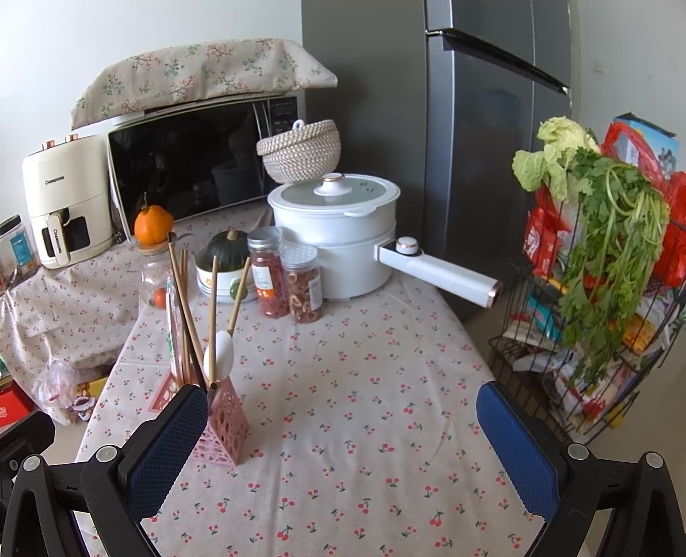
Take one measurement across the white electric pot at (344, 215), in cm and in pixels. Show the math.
Physical size: about 19.7 cm
Edges: (382, 284), (387, 180)
Size in pixels = sqrt((387 - 382)^2 + (284 - 180)^2) = 104 px
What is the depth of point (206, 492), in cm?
27.7
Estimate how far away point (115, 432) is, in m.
0.32
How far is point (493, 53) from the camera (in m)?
0.56
